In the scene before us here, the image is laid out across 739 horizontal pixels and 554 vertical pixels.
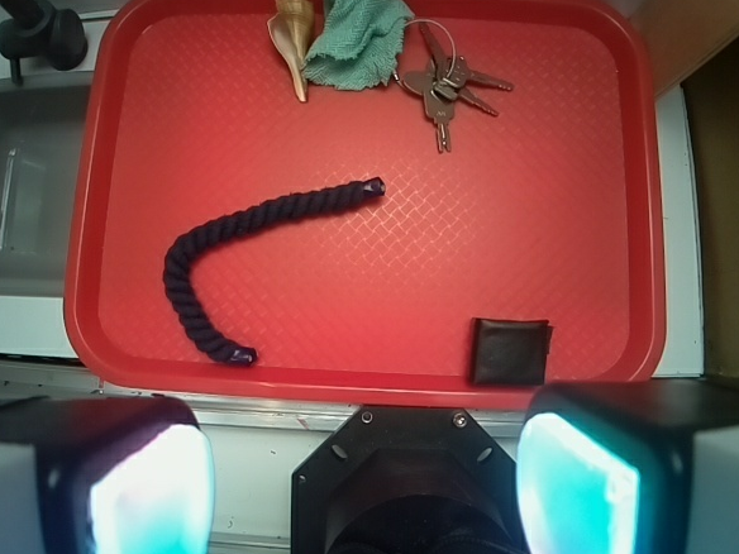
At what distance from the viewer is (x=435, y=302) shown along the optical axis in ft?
0.963

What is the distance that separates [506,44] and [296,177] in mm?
189

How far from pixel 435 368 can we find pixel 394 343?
0.033 m

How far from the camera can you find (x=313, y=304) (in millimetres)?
292

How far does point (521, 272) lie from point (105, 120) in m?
0.328

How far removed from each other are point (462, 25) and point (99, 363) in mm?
366

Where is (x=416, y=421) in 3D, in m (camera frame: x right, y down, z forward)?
(0.031, 0.095, 0.275)

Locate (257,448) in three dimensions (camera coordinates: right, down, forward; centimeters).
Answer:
(-7.9, 12.2, 29.1)

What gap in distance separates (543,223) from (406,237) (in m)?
0.098

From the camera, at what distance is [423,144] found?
304 mm

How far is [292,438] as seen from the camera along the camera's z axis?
0.292 metres

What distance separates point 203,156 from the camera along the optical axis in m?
0.303

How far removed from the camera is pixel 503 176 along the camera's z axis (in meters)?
0.303

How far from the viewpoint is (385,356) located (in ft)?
0.950

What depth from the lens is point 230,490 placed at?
28.8 centimetres

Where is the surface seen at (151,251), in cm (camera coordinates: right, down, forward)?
(-16.0, -1.9, 29.7)

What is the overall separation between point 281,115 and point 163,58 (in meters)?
0.109

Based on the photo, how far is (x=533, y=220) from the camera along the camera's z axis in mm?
300
